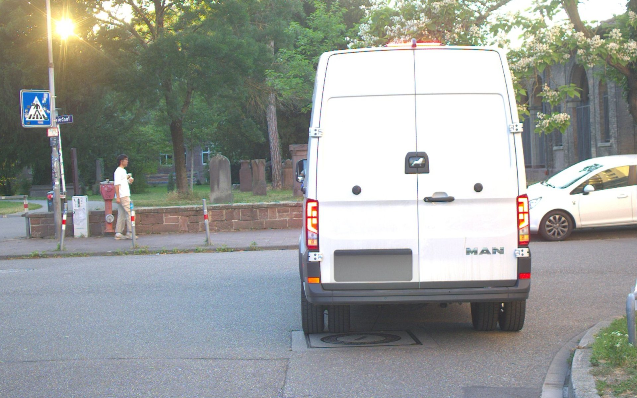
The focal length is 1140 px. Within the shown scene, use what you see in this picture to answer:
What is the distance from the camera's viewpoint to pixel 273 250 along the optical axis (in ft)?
73.8

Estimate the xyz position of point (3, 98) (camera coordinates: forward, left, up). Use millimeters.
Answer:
(67625, 18607, 5705)

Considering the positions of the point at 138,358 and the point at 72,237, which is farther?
the point at 72,237

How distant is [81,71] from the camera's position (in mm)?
41698

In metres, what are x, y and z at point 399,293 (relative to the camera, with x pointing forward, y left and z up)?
(9.38, -0.69, -0.81)

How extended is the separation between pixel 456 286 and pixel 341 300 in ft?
3.15

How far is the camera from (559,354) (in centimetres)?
964

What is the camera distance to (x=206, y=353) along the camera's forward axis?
9.59m

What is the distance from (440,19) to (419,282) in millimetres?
15504

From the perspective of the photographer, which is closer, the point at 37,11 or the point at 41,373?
the point at 41,373

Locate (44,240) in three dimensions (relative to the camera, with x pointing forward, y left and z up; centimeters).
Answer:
(2592, 619, -103)

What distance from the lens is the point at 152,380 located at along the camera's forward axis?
338 inches

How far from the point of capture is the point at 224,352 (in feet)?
31.7

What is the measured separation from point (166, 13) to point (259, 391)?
45325 millimetres

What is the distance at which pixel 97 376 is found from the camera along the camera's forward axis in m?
8.65

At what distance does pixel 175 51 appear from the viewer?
40.4 metres

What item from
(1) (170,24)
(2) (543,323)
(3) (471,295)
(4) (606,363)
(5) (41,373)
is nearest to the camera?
(4) (606,363)

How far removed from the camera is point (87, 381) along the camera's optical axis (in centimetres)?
841

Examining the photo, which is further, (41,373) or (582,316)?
(582,316)

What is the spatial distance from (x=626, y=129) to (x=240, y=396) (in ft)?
113

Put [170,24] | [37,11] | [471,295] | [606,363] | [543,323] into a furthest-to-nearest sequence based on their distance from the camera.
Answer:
[170,24]
[37,11]
[543,323]
[471,295]
[606,363]

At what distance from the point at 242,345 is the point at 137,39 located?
33375 millimetres

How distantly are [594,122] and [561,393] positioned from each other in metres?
38.6
